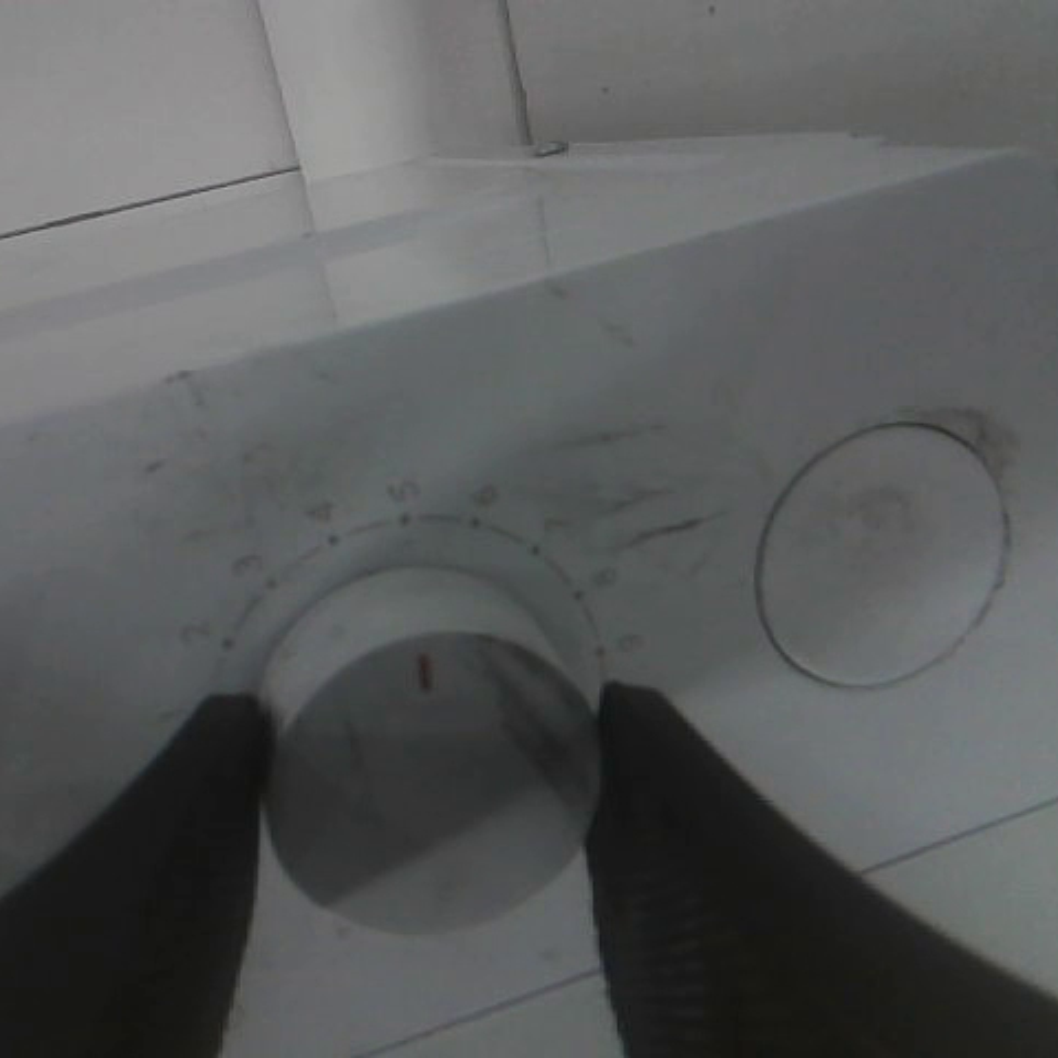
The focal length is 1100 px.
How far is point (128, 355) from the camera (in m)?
0.136
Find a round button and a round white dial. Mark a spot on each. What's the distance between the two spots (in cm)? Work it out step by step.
Round button: at (878, 552), depth ≈ 14.5 cm
Round white dial: at (424, 708), depth ≈ 11.4 cm
Gap across the image ≈ 6.1 cm
Depth gap = 14.5 - 11.4 = 3.1 cm
Distance = √(gap across the image² + depth gap²) = √(6.1² + 3.1²) = 6.8 cm
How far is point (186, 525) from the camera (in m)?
0.123
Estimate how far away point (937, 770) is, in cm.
15.6
